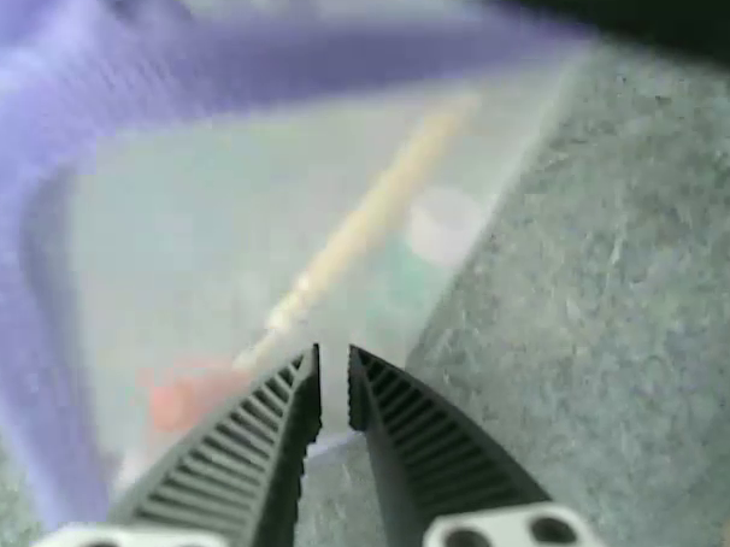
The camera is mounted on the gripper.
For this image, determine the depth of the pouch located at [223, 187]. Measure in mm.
About 322 mm.
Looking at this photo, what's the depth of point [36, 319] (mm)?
298 mm or so.
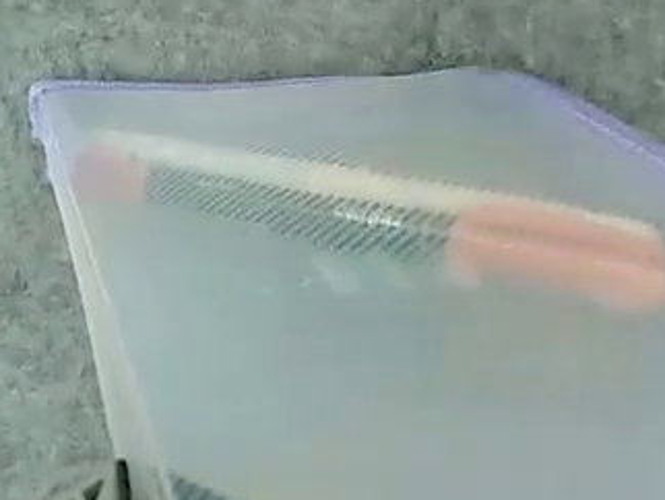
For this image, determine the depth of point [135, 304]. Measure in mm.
About 201 mm.
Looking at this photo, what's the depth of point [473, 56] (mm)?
274 mm or so.
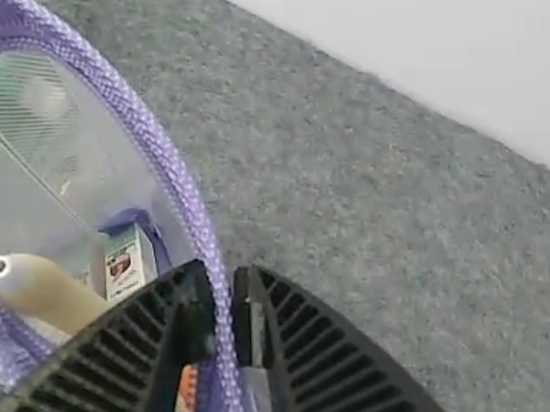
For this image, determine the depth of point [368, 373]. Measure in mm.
About 96 mm.
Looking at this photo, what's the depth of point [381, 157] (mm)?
419 mm or so.
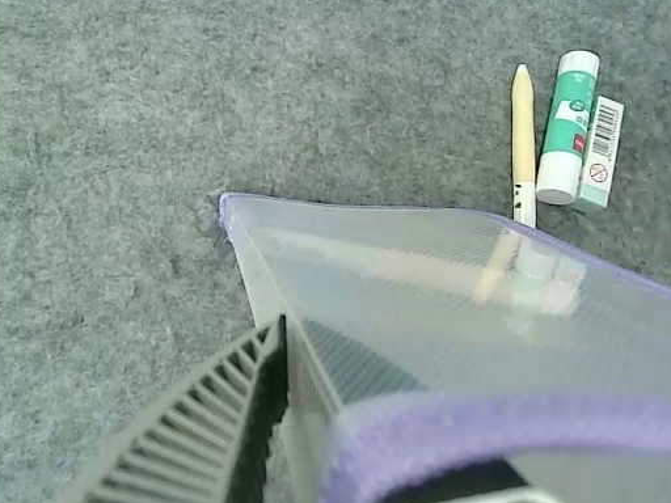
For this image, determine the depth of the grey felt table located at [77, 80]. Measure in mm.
About 270 mm.
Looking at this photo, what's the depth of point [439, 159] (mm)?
299 mm or so.
